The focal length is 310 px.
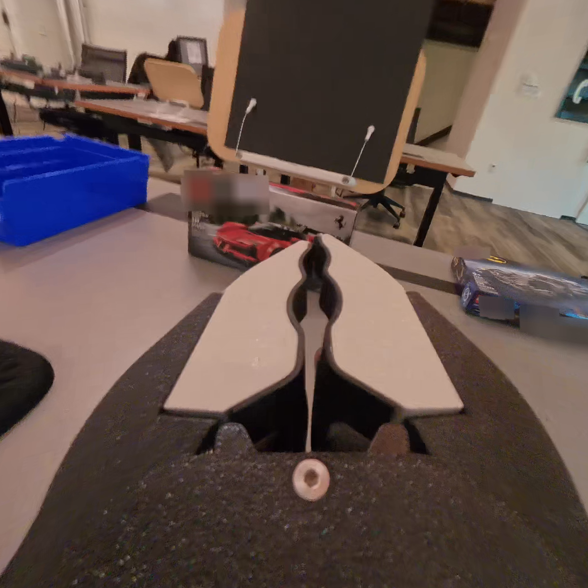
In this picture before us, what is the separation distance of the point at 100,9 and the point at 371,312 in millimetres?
6462

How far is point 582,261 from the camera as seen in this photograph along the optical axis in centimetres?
273.8

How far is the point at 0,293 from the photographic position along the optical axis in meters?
0.41

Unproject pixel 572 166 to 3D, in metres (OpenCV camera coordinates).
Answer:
(3.625, -1.657, 3.639)

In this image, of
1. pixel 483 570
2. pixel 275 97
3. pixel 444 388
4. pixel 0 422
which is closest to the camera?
pixel 483 570

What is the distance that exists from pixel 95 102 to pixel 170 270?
2.16 metres

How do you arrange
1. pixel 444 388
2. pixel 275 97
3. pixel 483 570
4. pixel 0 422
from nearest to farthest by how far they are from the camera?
pixel 483 570 → pixel 444 388 → pixel 0 422 → pixel 275 97

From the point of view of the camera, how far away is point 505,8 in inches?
137.78

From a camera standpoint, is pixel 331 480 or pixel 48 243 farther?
pixel 48 243

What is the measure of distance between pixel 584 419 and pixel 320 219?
404mm

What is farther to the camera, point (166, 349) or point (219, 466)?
point (166, 349)

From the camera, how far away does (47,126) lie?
3.67 m

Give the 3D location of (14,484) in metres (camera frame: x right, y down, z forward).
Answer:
(-0.197, 0.133, 0.251)

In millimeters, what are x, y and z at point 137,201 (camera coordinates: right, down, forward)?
(-331, -201, 673)

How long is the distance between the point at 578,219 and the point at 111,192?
214.66 inches

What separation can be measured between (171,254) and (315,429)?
37.6cm

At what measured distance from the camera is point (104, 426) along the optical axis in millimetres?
67

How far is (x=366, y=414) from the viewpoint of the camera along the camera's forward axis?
2.73 inches

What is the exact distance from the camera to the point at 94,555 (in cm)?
4.8

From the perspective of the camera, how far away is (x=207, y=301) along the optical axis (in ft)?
0.31

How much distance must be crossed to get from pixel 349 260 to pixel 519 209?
523.6 cm

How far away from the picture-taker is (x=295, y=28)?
45.2cm
